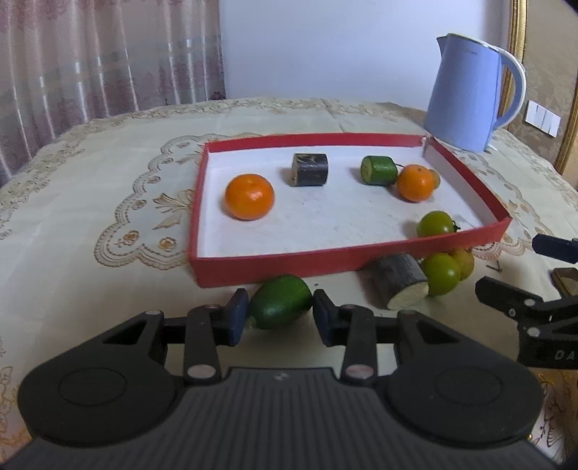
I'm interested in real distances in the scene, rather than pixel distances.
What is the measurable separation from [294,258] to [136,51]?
969mm

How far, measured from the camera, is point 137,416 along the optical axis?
41 mm

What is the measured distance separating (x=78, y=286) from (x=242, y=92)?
4.009 ft

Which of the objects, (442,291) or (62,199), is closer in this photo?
(442,291)

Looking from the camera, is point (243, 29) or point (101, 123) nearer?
point (101, 123)

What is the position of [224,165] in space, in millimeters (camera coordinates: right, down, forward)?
(-67, -76, 312)

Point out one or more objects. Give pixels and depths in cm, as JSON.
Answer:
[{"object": "blue kettle", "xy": [470, 94], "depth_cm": 36.1}, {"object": "green oval fruit", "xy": [280, 305], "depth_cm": 13.8}, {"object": "embroidered tablecloth", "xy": [108, 202], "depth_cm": 27.0}, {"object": "red tray", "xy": [274, 261], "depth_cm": 17.6}]

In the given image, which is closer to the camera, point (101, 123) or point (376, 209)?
point (376, 209)

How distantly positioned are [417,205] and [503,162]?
0.342 metres

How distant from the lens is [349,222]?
245 mm

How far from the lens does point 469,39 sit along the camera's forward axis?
29.9cm

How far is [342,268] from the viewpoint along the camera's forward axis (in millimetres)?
193

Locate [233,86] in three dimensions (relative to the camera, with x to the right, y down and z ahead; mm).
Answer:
(-230, -691, 1172)

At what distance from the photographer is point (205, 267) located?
0.172 meters

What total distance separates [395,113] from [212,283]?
1.829 feet

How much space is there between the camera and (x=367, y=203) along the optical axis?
0.880 feet

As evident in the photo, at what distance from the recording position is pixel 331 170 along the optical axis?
0.310m

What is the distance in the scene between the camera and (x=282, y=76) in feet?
3.532
